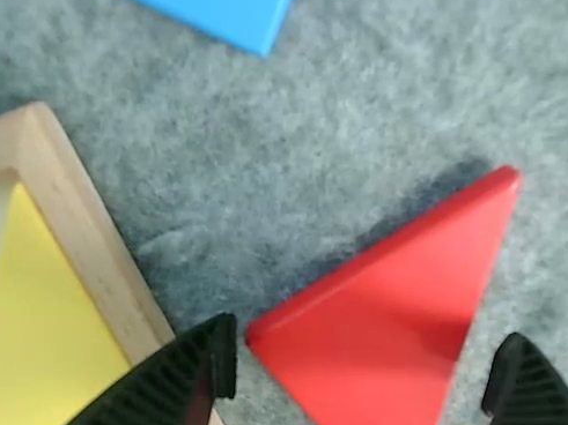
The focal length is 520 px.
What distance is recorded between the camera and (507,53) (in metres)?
0.103

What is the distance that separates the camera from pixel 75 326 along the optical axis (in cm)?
11.5

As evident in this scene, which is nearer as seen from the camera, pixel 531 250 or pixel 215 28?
pixel 215 28

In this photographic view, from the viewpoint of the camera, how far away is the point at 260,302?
123 millimetres

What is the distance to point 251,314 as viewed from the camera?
0.407ft

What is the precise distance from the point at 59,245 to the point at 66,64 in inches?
1.46

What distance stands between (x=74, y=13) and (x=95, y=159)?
0.029 meters

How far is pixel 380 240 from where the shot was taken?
116mm

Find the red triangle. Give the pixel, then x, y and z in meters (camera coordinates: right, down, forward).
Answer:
[384,349], at (0.022, 0.030, 0.115)

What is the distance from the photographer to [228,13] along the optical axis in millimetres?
93

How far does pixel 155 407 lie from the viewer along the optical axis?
89 mm

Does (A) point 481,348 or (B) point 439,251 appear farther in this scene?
(A) point 481,348

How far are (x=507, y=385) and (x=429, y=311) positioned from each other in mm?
21

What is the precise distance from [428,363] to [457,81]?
0.061 meters

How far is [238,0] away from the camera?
92mm

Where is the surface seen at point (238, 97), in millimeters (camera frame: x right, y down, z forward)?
(-9, -23, 107)

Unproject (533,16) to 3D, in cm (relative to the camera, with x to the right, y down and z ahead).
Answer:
(4.7, -3.7, 10.1)
